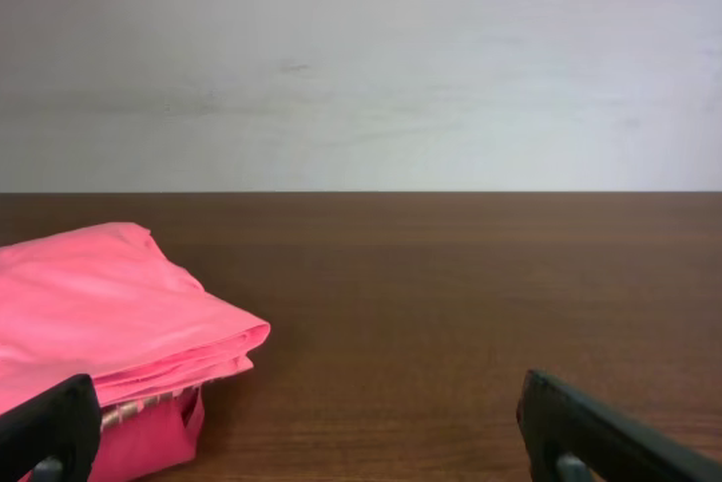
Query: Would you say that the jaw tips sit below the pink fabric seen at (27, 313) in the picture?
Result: Yes.
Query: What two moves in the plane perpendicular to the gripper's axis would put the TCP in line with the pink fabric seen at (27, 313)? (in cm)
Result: 17.7 centimeters to the left and 8.6 centimeters down.
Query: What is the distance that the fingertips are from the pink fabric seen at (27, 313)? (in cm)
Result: About 24.7 centimeters.
